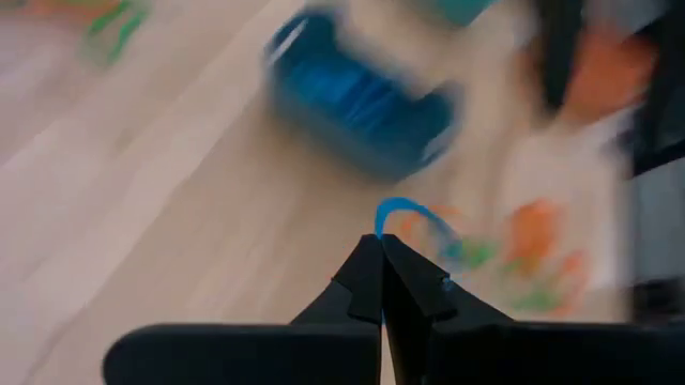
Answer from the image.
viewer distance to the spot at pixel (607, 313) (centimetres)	34
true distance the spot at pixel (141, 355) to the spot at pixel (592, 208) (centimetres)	48
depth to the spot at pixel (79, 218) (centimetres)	22
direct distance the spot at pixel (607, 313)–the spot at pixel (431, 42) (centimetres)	35
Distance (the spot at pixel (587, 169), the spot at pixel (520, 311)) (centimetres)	23
